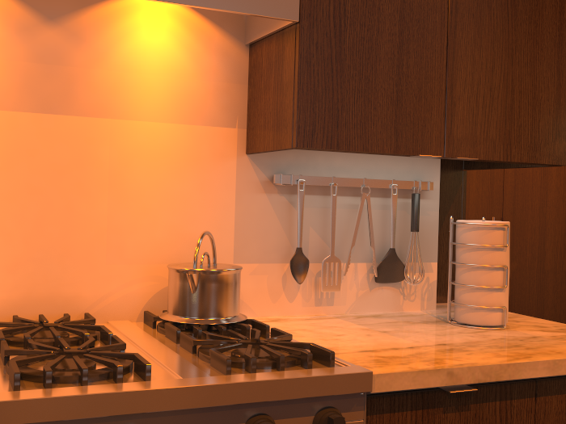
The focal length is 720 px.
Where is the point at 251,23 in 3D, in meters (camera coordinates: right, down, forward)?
(-0.09, -0.51, 1.95)

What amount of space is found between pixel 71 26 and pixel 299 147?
25.7 inches

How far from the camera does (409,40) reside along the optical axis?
6.11 ft

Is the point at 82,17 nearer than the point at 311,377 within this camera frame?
No

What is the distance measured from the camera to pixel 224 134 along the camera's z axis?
77.5 inches

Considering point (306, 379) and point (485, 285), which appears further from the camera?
point (485, 285)

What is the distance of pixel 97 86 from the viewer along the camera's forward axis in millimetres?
1813

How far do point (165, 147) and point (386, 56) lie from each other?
62 cm

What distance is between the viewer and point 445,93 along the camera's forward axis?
1919 millimetres

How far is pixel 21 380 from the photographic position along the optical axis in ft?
4.09

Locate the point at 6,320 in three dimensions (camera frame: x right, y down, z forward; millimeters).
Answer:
(-673, 264, 1733)

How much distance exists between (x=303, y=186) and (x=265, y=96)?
0.95 ft

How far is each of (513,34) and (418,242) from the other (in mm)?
659

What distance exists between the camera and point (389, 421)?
1448 mm

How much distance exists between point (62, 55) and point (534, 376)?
1.34m

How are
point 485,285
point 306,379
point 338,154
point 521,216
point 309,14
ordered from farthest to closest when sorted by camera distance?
1. point 521,216
2. point 338,154
3. point 485,285
4. point 309,14
5. point 306,379

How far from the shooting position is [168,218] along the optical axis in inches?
75.0

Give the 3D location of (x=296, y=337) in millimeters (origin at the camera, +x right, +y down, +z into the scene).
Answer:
(32, 304, 1747)

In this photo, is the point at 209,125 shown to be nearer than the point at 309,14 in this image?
No

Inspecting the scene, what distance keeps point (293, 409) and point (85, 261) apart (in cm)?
74

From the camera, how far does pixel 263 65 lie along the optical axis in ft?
6.23

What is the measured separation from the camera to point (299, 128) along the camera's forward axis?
1.73 meters

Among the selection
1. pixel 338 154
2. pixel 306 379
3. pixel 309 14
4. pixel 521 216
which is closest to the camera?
pixel 306 379
